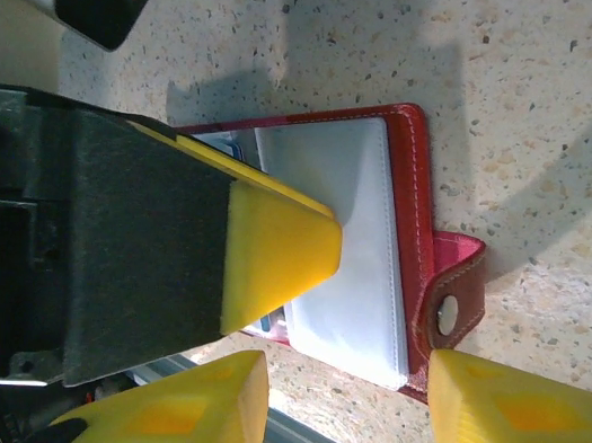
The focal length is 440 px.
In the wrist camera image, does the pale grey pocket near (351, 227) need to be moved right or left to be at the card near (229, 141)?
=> left
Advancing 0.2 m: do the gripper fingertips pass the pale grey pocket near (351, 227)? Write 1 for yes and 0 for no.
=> 1
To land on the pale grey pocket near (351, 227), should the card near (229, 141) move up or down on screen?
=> down
